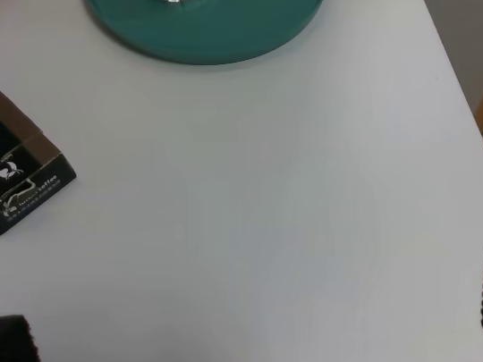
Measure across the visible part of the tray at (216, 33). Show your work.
Real size: about 16.9 cm
Opposite edges: (92, 17), (312, 17)
Apparent size = 312 - 92 = 220 px
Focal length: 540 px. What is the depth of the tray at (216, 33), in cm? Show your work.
Distance from the camera = focal length * real size / apparent size = 540 * 16.9 / 220 = 41.5 cm
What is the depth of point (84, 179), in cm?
34.6
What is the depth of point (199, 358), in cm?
29.1
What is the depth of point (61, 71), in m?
0.390
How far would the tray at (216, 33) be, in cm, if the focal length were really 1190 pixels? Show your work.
Distance from the camera = focal length * real size / apparent size = 1190 * 16.9 / 220 = 91.4 cm
